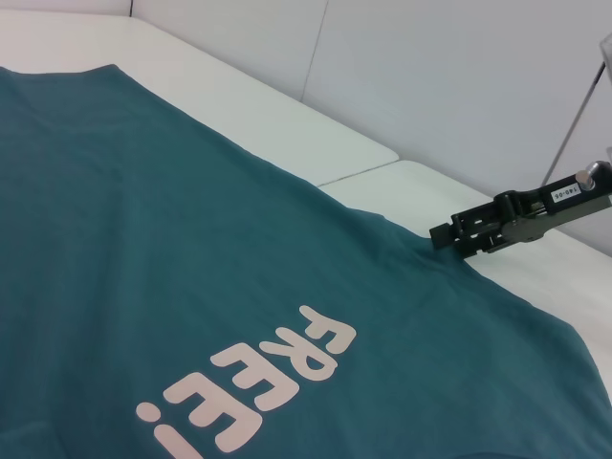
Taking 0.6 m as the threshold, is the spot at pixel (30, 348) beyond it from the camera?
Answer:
no
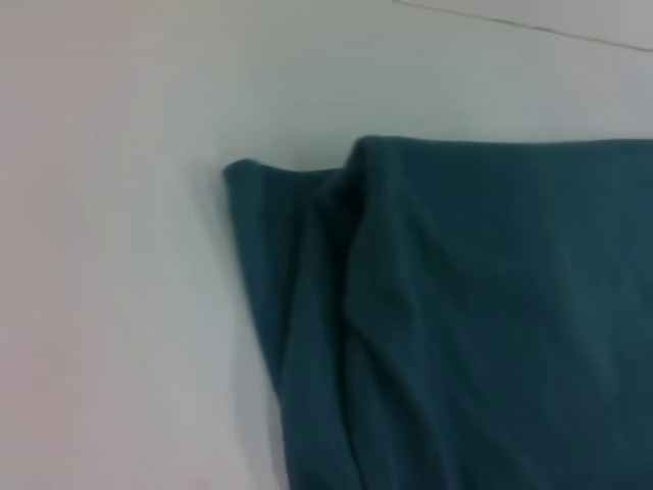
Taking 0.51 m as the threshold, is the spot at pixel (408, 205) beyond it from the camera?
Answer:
no
